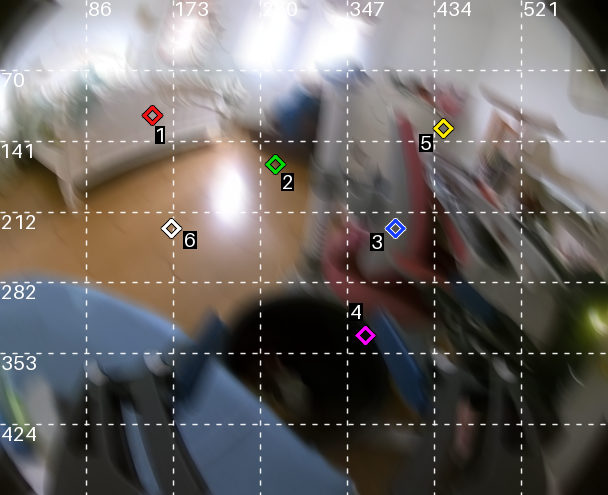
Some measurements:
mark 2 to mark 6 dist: 1.48 meters
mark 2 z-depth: 2.27 meters
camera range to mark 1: 1.21 meters
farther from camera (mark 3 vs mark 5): Mark 5
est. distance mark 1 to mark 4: 1.83 meters
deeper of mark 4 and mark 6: Mark 6
